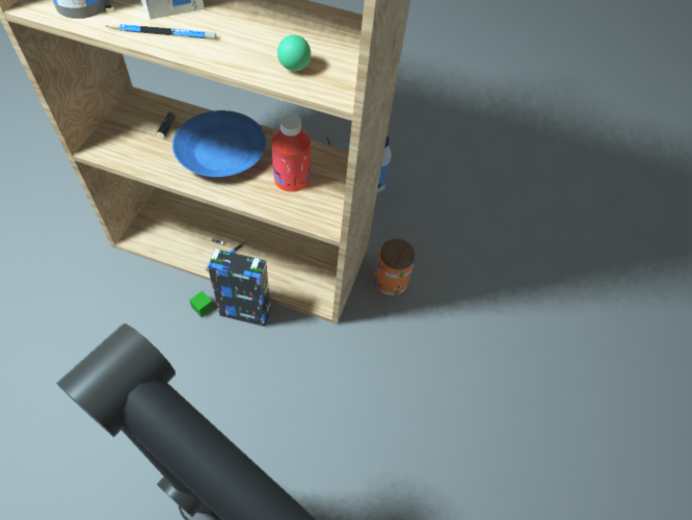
More than 100 cm between the camera and the ball located at (294, 52)? (Y/N)
N
what is distance of the cube located at (202, 304) to the camera
A rough figure will do.
about 103 cm
I want to know how far the pencil located at (163, 31) is from the camera. A rough figure will do.
about 69 cm
